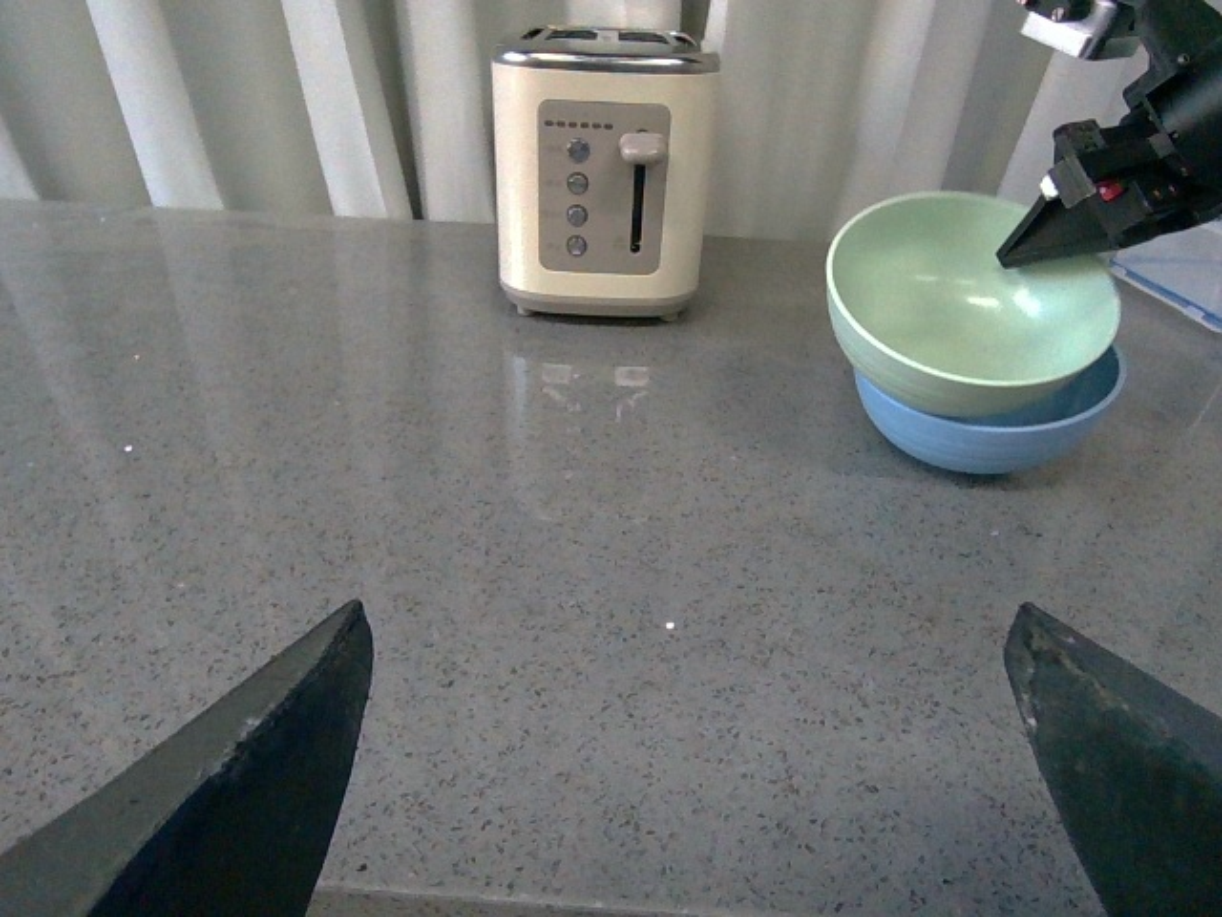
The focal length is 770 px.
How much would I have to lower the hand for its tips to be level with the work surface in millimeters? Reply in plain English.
To bring its tips level with the work surface, the hand must descend 147mm.

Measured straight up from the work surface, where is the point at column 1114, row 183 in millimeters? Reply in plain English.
The point at column 1114, row 183 is 152mm above the work surface.

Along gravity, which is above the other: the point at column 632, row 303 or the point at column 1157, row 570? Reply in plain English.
The one that's higher is the point at column 632, row 303.

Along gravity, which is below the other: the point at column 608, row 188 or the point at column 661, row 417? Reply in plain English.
The one that's lower is the point at column 661, row 417.

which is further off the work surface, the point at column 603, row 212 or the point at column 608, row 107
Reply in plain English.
The one that's higher is the point at column 608, row 107.

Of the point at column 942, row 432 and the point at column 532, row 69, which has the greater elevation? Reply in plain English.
Of the point at column 942, row 432 and the point at column 532, row 69, the point at column 532, row 69 is higher.

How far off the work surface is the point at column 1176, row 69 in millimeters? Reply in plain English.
Measured up from the work surface, the point at column 1176, row 69 is at 198mm.

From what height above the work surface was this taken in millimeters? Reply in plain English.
The camera is 219mm above the work surface.

